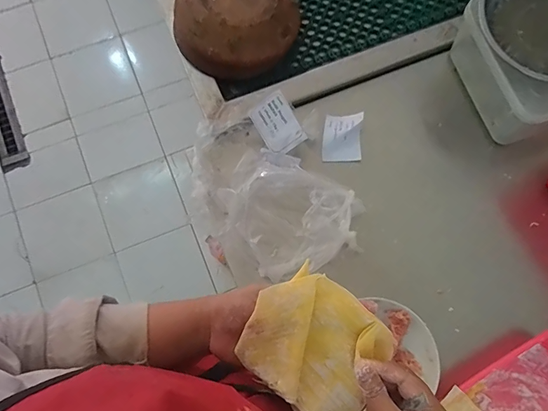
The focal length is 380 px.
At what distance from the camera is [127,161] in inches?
61.42

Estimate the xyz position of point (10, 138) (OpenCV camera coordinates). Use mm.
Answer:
(-1009, -245, 1609)

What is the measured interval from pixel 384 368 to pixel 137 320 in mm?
244

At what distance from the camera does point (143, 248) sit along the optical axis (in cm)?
144.6

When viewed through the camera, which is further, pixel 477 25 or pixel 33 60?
pixel 33 60

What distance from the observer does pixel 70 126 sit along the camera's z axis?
63.28 inches

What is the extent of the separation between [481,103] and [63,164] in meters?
1.481

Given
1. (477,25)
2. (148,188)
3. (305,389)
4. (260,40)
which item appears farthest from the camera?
(148,188)

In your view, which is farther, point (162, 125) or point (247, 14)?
point (162, 125)

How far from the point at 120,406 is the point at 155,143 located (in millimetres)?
1462

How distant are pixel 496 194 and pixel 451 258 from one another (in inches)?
5.32

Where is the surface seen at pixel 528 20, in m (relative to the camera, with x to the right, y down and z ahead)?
(0.372, -0.265, 0.560)

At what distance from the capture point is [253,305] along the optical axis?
355mm

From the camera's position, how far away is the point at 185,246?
142.7 cm

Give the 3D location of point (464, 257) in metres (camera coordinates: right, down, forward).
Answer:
(0.294, 0.081, 0.556)

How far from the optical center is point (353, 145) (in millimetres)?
622

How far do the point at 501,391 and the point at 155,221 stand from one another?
1.257m

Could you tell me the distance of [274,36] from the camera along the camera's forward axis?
64.4 centimetres

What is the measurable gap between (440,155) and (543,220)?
18.9 centimetres

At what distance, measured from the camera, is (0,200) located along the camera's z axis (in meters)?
1.514

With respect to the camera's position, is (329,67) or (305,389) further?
(329,67)

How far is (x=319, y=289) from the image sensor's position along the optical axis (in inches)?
14.34

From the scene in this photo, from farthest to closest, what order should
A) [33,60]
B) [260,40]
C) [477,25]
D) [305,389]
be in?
1. [33,60]
2. [260,40]
3. [477,25]
4. [305,389]
